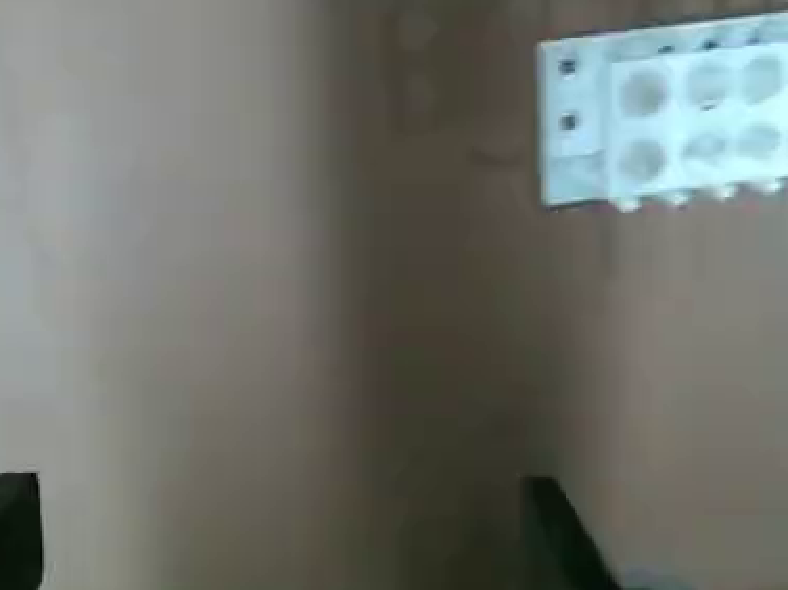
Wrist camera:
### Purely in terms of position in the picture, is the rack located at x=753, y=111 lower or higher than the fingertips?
higher

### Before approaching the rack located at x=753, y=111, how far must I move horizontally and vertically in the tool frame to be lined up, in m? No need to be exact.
right: 0.21 m, up: 0.07 m

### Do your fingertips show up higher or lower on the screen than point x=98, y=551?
higher

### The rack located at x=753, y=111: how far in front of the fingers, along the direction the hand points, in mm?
~257 mm

